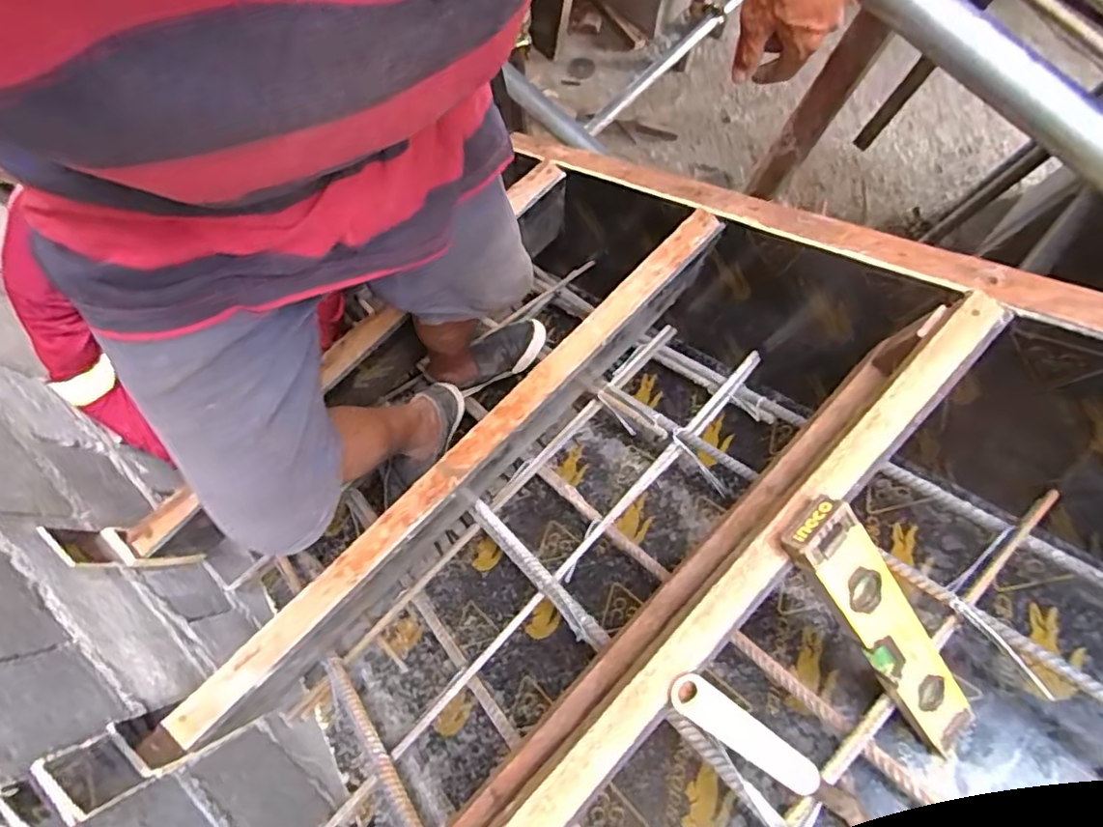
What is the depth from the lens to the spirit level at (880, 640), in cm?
59.8
